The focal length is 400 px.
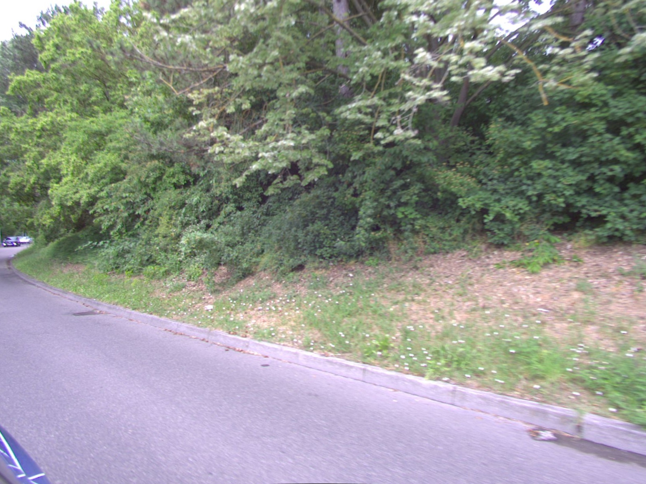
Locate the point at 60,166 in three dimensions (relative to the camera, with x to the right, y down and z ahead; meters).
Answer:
(-10.08, -2.80, 15.46)

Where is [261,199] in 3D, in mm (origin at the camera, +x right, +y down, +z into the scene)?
(-1609, -1071, 10471)

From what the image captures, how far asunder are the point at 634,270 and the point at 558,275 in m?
0.81

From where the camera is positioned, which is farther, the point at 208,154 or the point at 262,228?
the point at 262,228

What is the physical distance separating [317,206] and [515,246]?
149 inches

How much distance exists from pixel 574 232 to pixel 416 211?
246 centimetres

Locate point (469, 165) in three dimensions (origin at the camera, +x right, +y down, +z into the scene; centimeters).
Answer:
(313, -159, 862)

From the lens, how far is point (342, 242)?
7183mm

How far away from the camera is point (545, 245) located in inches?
227

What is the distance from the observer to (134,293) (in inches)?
351

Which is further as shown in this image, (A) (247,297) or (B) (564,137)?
(A) (247,297)

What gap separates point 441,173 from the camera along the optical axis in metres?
6.78

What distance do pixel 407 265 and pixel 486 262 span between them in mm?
1295

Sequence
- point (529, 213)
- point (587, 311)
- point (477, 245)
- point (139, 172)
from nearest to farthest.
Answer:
point (587, 311), point (529, 213), point (477, 245), point (139, 172)

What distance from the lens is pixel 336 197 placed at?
26.3 ft

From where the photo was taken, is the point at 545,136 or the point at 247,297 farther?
the point at 247,297

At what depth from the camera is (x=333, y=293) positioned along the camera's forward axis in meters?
6.62

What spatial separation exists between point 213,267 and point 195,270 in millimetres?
523

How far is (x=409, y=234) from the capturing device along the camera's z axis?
279 inches

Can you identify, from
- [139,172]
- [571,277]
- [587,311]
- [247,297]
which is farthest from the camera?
[139,172]

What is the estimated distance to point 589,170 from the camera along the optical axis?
224 inches

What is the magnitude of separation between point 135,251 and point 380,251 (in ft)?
27.2

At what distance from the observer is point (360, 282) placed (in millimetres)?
6815
